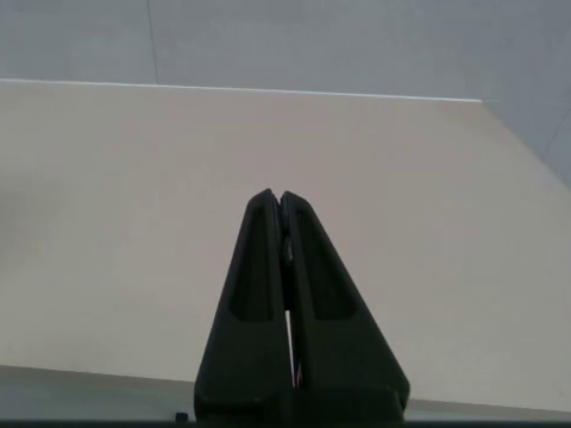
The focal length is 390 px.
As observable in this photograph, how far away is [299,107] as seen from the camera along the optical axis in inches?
24.27

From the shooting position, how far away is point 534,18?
24.42 inches

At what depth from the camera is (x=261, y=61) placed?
66.0 centimetres

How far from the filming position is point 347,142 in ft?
1.772

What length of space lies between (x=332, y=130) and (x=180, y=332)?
15.00 inches

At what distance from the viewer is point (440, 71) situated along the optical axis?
2.213ft

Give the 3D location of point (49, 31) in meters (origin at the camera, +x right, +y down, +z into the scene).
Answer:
(-0.403, -0.312, 0.630)

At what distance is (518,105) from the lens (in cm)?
71.6

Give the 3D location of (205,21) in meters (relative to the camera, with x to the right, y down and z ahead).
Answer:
(-0.131, -0.314, 0.626)

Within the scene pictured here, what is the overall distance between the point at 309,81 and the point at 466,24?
0.253 m

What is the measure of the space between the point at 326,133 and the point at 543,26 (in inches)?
15.18

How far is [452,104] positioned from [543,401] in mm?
509

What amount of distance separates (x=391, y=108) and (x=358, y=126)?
0.310 feet

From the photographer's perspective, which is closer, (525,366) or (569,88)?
(525,366)

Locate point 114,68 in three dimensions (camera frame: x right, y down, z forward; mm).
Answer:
(-301, -257, 662)

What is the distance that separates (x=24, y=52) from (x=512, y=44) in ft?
2.671

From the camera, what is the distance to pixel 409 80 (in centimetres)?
68.6

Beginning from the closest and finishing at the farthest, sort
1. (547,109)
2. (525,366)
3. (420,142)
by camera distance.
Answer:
1. (525,366)
2. (420,142)
3. (547,109)

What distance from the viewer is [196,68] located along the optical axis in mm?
671

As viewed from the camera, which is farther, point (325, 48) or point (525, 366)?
point (325, 48)

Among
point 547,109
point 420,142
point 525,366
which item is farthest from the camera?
point 547,109

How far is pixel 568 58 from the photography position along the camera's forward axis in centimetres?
66.2
